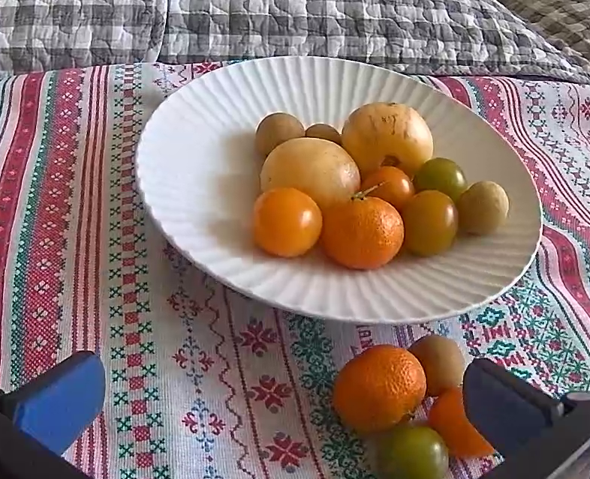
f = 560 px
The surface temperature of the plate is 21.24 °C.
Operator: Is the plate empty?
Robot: No, there are several round fruits on it.
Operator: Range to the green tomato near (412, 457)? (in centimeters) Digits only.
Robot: 19.3
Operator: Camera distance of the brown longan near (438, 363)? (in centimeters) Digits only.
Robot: 22.3
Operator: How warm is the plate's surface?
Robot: 21.24 °C
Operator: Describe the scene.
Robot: A white ribbed plate holding assorted round fruits sits on a colourful patterned cloth. A few more fruits lie on the cloth in front of it, between the gripper's fingers. A grey and white checked fabric is visible behind.
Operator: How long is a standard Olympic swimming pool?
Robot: 50 metres
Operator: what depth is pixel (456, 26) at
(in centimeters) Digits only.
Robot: 42.8
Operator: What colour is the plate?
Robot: The plate is white.
